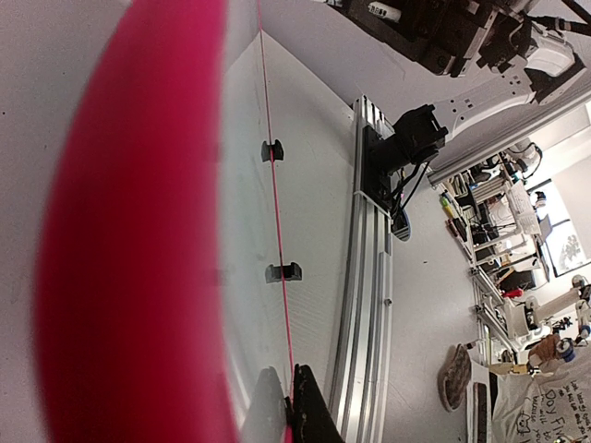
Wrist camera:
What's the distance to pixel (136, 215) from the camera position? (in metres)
0.236 m
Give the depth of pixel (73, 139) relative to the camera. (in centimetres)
23.3 cm
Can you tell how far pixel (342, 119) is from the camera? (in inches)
23.7 in
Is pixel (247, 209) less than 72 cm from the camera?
yes
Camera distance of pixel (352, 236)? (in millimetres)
457 mm
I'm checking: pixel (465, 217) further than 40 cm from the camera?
yes
